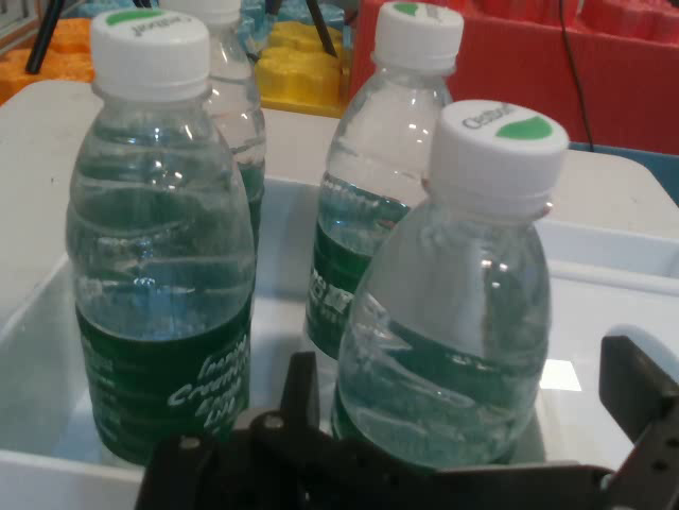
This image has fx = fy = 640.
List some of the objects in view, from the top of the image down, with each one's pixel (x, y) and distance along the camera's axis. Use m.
1. orange plastic block: [71, 35]; 0.876 m
2. orange plastic block: [54, 64]; 0.785 m
3. yellow plastic block: [295, 73]; 0.888 m
4. orange plastic block: [13, 79]; 0.732 m
5. red plastic block: [630, 86]; 0.870 m
6. clear plastic water bottle: [233, 104]; 0.261 m
7. clear plastic water bottle: [378, 156]; 0.248 m
8. clear plastic water bottle: [160, 245]; 0.191 m
9. white plastic tray: [604, 282]; 0.305 m
10. clear plastic water bottle: [444, 351]; 0.164 m

